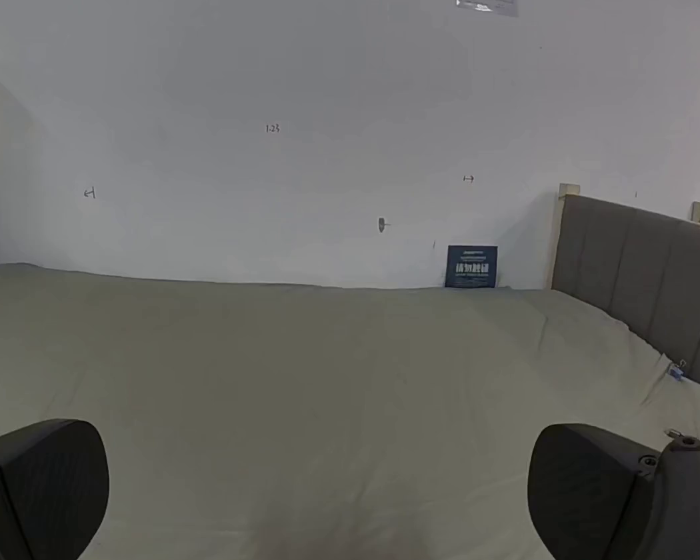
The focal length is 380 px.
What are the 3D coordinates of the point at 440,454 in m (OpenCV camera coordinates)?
(0.123, 0.237, 0.475)

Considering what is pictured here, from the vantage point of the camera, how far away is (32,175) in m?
1.007

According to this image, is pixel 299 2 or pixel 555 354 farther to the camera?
pixel 299 2

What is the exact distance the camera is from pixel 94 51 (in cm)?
89.7

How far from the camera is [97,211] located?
106.9cm

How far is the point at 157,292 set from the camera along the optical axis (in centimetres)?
96.8

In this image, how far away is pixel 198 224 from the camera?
1.106m

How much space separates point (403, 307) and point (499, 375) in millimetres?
372

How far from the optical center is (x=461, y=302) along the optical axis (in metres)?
1.019

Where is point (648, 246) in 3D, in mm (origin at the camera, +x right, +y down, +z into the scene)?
(685, -57, 697)

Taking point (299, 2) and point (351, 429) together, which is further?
point (299, 2)

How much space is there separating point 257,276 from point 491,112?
0.900 meters

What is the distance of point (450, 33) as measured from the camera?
3.182 feet

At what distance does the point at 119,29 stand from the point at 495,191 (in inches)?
52.78

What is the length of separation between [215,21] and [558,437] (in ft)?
4.091

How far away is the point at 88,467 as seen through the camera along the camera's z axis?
71mm

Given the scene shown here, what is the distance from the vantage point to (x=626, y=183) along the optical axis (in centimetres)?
114.7

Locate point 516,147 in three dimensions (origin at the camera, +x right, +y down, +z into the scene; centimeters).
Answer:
(53.9, -41.2, 109.1)

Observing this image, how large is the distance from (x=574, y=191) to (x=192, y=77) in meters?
1.250

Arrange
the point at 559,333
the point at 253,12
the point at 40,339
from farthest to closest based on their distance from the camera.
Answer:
the point at 253,12
the point at 559,333
the point at 40,339

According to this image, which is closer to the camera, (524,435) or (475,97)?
(524,435)

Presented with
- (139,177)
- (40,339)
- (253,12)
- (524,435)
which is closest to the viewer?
(524,435)

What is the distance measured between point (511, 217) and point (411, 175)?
0.364 meters
